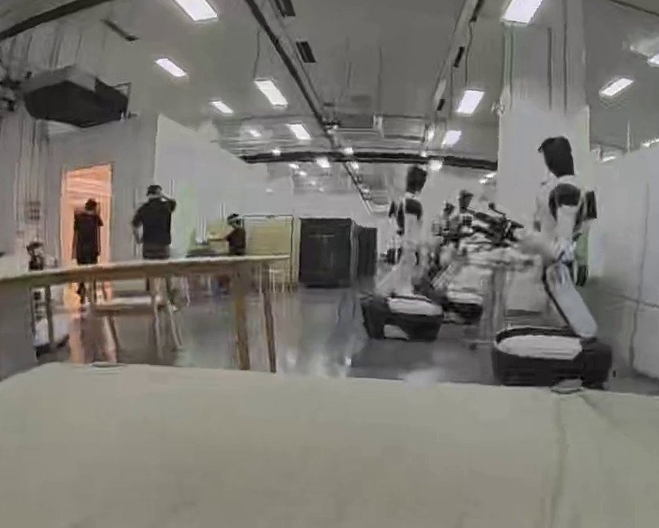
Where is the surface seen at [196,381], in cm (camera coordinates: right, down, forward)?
(-34.2, 28.0, 109.5)

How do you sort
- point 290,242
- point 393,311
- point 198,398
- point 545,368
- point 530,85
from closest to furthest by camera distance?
1. point 198,398
2. point 545,368
3. point 393,311
4. point 530,85
5. point 290,242

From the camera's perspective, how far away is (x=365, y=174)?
8.973 m

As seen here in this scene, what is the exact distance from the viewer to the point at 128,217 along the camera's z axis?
275.21 inches

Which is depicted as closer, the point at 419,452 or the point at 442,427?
the point at 419,452

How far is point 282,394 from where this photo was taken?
974mm

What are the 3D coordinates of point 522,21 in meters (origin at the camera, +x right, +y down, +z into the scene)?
(1.861, -2.693, 4.190)

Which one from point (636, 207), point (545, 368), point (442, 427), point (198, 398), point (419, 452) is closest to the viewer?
point (419, 452)

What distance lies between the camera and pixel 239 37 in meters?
7.733

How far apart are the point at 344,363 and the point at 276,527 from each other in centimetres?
272.2

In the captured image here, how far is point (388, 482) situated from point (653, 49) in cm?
864.6

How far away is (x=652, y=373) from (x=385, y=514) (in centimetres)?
301.6

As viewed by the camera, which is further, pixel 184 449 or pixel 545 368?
pixel 545 368

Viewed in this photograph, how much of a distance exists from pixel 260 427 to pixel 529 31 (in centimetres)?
656.3

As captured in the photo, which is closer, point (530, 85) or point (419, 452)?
point (419, 452)

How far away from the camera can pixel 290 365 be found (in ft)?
10.303

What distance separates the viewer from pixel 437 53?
8.062 metres

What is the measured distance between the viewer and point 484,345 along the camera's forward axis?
3614 mm

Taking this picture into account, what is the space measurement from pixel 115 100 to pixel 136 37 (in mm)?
1929

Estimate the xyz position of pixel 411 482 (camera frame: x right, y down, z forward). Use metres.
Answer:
(0.108, 0.295, 0.556)

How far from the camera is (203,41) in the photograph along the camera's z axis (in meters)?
7.836

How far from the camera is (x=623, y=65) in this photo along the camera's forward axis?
6757mm

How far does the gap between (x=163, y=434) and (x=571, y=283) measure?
2.356 metres
